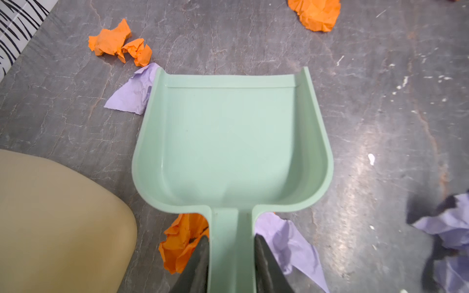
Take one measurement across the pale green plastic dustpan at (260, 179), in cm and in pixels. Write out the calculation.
True size: about 12.0 cm
Edge pixels: (133, 181), (331, 179)
Apparent size = sqrt((331 - 133)^2 + (181 - 179)^2) = 198 px
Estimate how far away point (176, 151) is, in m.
0.14
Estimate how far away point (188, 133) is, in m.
0.14
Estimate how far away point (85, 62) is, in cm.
24.3
